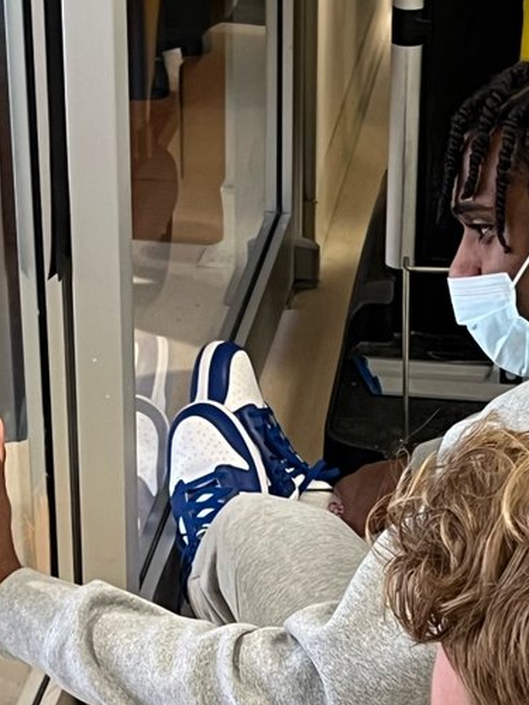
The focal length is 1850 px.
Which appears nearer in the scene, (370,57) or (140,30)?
(140,30)

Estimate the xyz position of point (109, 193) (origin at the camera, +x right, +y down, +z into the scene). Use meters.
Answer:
(-0.15, -0.15, 1.84)

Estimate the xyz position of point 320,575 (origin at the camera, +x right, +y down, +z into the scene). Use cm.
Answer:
(6, 22, 182)

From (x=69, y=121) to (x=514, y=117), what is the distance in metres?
0.43

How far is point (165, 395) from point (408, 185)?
496mm

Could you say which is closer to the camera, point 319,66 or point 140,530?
point 140,530

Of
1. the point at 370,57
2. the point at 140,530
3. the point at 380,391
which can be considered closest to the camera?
the point at 140,530

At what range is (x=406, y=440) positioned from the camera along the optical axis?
2.62 m

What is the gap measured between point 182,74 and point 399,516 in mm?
1627

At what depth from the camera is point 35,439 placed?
1.97m

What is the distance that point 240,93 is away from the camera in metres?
2.94

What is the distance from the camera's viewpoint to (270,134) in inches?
125

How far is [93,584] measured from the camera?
1.58 meters

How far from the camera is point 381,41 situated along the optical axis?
14.0ft

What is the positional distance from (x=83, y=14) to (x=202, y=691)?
0.68m

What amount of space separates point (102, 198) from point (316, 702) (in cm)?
62

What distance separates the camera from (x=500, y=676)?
2.93 ft

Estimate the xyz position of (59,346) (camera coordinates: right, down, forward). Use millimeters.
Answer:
(-211, -6, 1929)

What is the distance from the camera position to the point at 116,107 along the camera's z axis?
1819 millimetres

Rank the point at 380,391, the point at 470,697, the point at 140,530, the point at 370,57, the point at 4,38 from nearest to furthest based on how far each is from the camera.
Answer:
1. the point at 470,697
2. the point at 4,38
3. the point at 140,530
4. the point at 380,391
5. the point at 370,57

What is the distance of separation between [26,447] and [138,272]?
38 centimetres

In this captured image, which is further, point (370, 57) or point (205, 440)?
point (370, 57)

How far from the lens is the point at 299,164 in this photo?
3.23 metres
